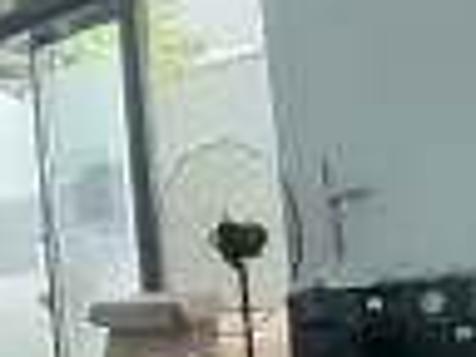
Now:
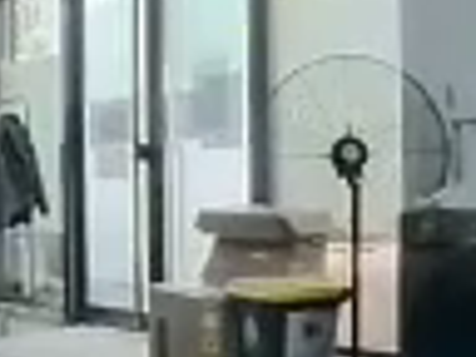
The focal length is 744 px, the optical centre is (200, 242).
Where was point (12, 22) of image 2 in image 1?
out of view
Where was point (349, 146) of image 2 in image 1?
[235, 229]
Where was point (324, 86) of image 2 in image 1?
[204, 172]
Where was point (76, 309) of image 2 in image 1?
out of view
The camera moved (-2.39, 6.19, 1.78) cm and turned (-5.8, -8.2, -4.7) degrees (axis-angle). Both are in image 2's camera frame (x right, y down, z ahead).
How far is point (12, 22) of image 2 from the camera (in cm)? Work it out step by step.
Match in image 1: out of view, so can't triangulate
Depth ≈ 543.3 cm
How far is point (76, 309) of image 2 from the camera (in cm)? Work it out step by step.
Match in image 1: out of view, so can't triangulate
Depth ≈ 500.5 cm
